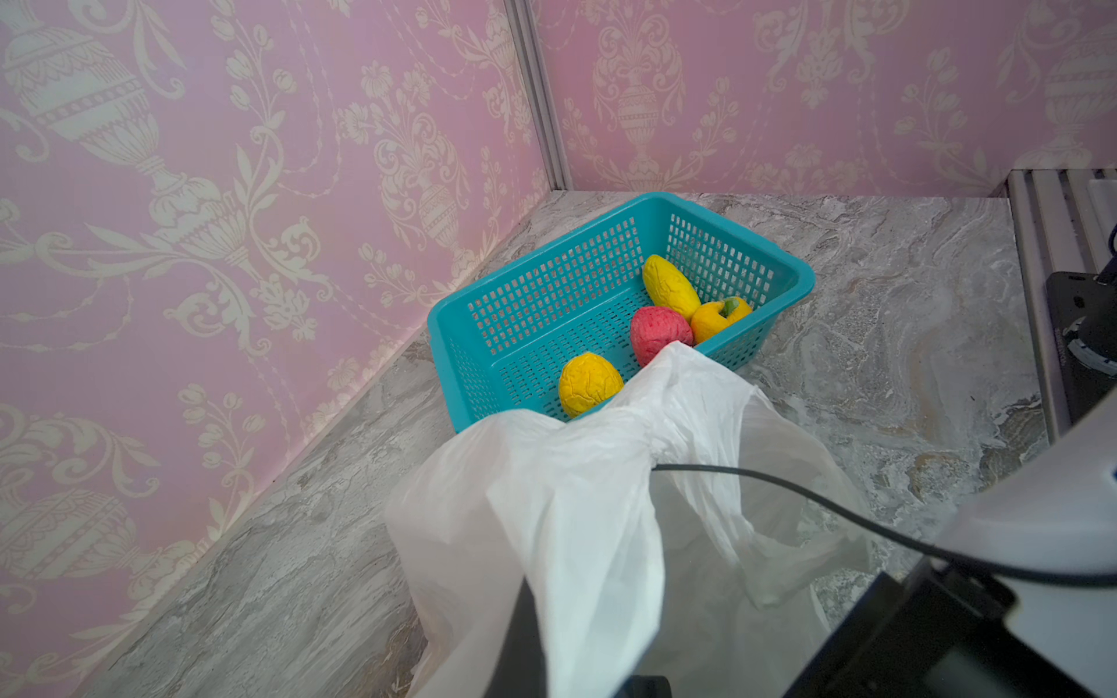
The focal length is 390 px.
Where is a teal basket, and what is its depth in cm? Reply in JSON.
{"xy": [552, 309], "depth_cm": 54.5}
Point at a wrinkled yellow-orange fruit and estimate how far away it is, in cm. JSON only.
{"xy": [669, 287], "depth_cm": 48.3}
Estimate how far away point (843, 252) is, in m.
0.513
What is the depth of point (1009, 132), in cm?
50.8
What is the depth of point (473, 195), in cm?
72.4
